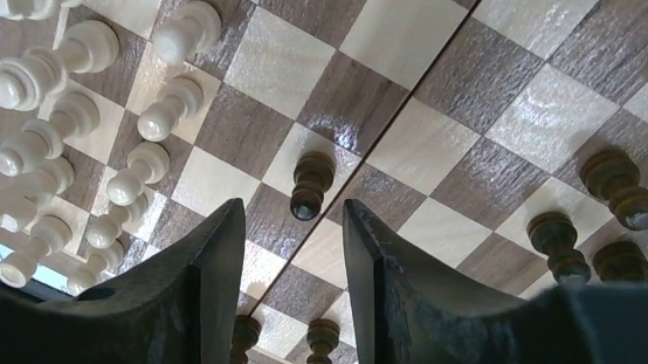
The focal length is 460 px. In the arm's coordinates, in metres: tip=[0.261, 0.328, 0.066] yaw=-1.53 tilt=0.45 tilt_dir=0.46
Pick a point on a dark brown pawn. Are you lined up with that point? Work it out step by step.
Dark brown pawn: pixel (316, 170)
Where the gripper would land: (292, 206)
Error right in the picture ≈ 0.005 m
Error up in the picture ≈ 0.005 m
Picture right, in the arm's axes = (cos(yaw), sin(yaw)) = (cos(-1.53), sin(-1.53)) = (0.041, -0.999)
Picture up, in the arm's axes = (-sin(yaw), cos(yaw)) = (0.999, 0.041)
Move = error right × picture right + error up × picture up = 0.005 × (0.041, -0.999) + 0.005 × (0.999, 0.041) = (0.005, -0.005) m
Target = tip + move = (0.261, 0.328) + (0.005, -0.005) = (0.266, 0.323) m
Length of the move = √(0.005² + (-0.005)²) = 0.007 m
Lined up (within 0.02 m)? 0.007 < 0.02, so yes
